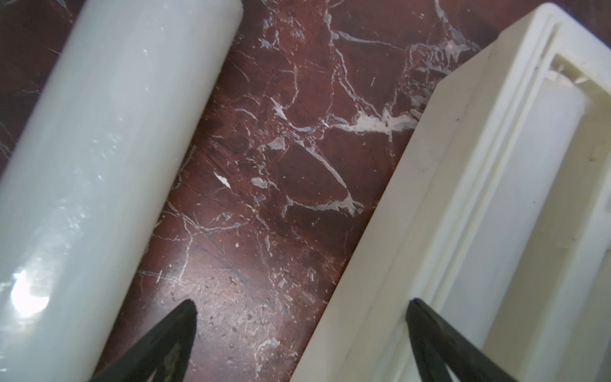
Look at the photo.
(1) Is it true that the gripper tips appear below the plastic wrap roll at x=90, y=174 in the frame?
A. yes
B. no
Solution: A. yes
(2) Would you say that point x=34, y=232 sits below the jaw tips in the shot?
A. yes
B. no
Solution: B. no
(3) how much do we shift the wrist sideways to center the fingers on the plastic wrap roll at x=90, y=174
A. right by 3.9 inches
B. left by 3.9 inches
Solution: B. left by 3.9 inches
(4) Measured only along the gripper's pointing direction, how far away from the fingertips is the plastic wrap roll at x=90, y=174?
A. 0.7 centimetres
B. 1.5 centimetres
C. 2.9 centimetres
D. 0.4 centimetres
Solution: C. 2.9 centimetres
